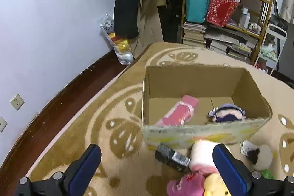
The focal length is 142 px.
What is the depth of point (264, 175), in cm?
20.8
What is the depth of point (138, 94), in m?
0.40
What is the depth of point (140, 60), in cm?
53.9
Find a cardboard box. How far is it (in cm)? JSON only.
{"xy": [205, 137], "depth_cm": 24.2}
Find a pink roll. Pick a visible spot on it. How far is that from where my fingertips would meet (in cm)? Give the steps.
Where the fingertips would meet: pixel (156, 142), depth: about 13.1 cm
Pink roll: pixel (177, 111), depth: about 31.8 cm
Forward = object depth - fingertip depth = 31.8 - 13.1 = 18.7 cm
Right of the fingertips: about 4.7 cm
Down from the fingertips: about -2.0 cm
Total distance = sqrt(forward^2 + right^2 + down^2) = sqrt(18.7^2 + 4.7^2 + (-2.0)^2) = 19.4 cm
